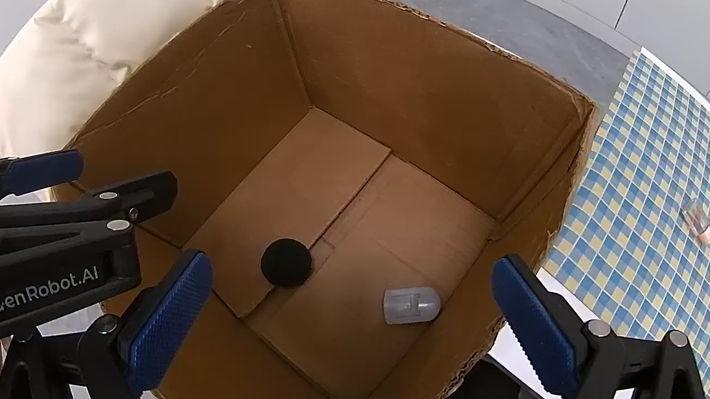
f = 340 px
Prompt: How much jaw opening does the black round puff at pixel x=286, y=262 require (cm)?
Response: 5.5 centimetres

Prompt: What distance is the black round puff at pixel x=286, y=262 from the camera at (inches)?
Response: 13.2 inches

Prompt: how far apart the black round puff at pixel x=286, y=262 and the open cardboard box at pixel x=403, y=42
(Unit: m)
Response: 0.242 metres

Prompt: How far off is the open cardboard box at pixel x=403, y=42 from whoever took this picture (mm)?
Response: 247 millimetres

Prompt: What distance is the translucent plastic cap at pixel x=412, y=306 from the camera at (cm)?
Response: 30.3 centimetres

